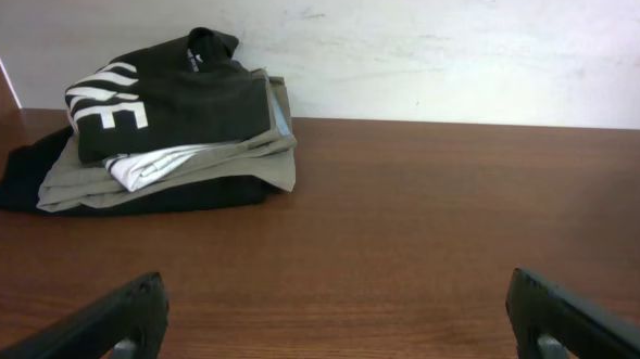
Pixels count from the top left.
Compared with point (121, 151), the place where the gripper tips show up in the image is lower.
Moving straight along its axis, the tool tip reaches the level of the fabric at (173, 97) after 13.5 in.
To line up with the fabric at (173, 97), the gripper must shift left.
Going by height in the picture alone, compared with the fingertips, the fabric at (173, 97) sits higher.
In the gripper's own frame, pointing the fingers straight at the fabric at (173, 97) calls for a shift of 7.9 in left and 1.6 in down.
